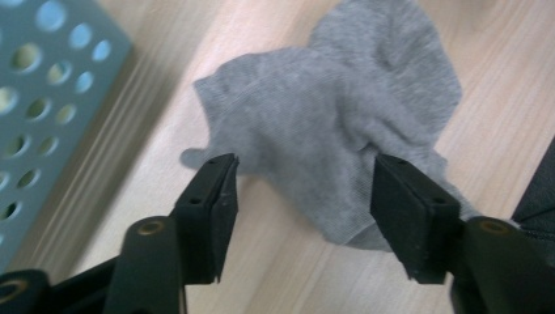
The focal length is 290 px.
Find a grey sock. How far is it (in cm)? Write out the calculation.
Location: (340, 124)
Endpoints: (246, 173), (460, 87)
Size in the image = sqrt((460 - 246)^2 + (173 - 87)^2) = 231 px
Physical size ≈ 11.0 cm
Depth = focal length * physical size / size in the image = 290 * 11.0 / 231 = 13.8 cm
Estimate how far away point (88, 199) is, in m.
0.138
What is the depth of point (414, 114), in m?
0.131
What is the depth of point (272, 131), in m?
0.126
